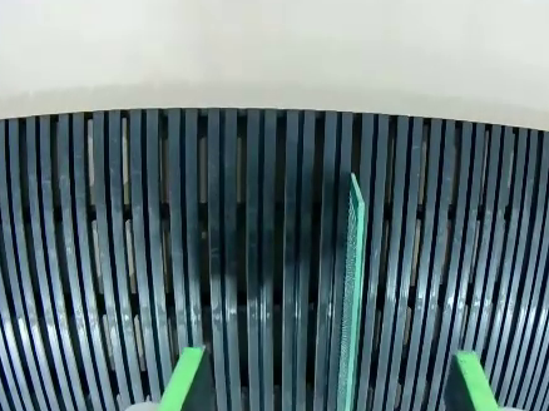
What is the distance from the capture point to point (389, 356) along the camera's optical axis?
0.685ft

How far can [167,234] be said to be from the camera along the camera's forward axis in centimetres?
18.9

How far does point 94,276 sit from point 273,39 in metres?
0.13

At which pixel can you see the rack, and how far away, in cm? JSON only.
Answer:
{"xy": [110, 238], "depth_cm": 18.5}

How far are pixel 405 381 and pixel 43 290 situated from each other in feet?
0.60

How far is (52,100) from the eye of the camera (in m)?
0.19

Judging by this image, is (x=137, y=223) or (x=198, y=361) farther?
(x=137, y=223)

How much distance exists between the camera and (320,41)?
0.20 m

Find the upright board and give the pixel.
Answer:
(354,313)

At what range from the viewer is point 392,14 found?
195mm

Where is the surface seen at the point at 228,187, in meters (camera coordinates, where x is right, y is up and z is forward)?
(-0.019, 0.008, 0.183)

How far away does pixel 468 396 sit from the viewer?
4.10 inches

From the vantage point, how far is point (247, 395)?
20.7 cm

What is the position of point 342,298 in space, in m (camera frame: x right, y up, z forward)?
(0.031, -0.042, 0.198)

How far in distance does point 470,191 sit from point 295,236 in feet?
0.28

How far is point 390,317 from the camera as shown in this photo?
0.20 metres

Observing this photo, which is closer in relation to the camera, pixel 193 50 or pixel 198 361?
pixel 198 361

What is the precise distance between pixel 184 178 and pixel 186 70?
0.163 feet
